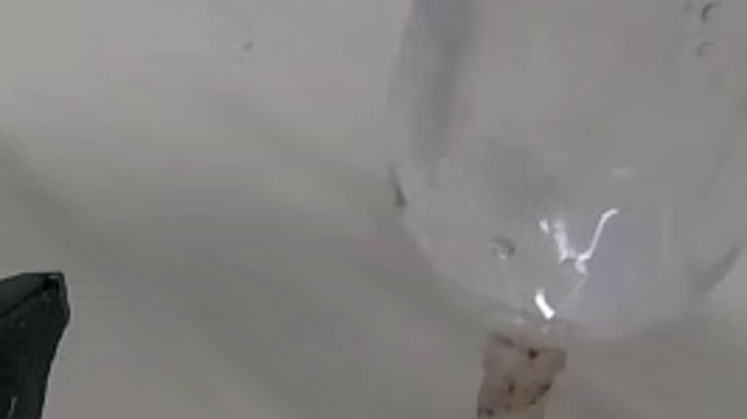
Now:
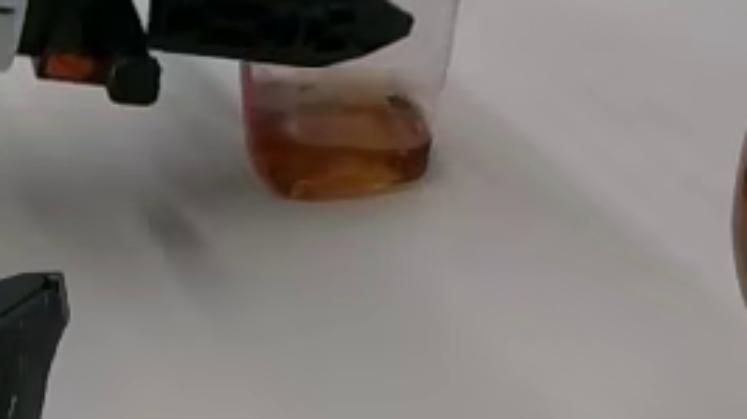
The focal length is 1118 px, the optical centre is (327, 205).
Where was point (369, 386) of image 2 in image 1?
[165, 379]
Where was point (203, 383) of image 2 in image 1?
hidden
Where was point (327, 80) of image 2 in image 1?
moved
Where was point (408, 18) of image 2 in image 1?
moved
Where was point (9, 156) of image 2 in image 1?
out of view
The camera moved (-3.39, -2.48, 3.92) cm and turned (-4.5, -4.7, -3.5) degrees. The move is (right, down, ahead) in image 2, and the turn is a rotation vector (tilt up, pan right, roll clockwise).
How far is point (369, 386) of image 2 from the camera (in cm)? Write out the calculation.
Same point in image 1: (165, 379)
Lens distortion: small
With the camera's turn undone = (165, 379) rotated by (4.5, 4.7, 3.5) degrees = (251, 282)
Shift in x = 251 - 369 = -118 px
Pixels from centre = 251 - 327 = -76 px
Depth = (focal length * move right - pixels from centre * move ahead) / shift = (1118 * (-3.39) - (-76) * 3.92) / (-118) = (-3790.02 - (-297.92)) / (-118) = -3492.1 / (-118) = 29.6 cm
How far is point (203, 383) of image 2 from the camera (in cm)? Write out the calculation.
Same point in image 1: hidden, so can't triangulate
Depth: about 29.0 cm
